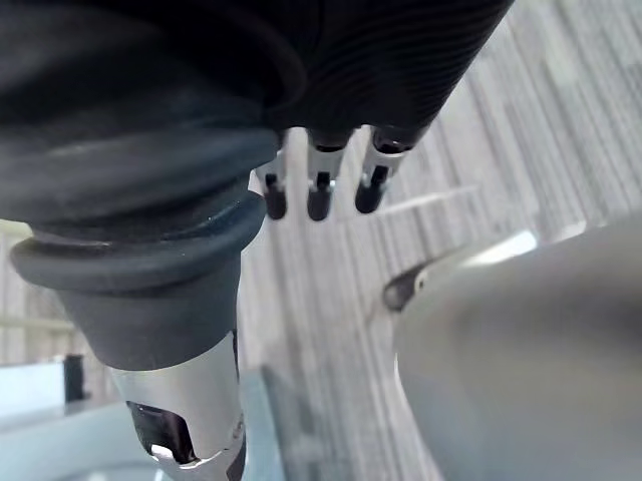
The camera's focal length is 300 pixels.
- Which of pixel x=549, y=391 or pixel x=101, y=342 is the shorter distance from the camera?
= pixel x=101, y=342
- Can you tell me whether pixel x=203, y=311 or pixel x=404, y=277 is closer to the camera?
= pixel x=203, y=311
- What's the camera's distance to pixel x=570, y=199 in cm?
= 51.6
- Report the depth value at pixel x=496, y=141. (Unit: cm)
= 57.0
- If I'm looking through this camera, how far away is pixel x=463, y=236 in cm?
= 54.7
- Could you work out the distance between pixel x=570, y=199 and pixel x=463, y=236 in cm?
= 18.1
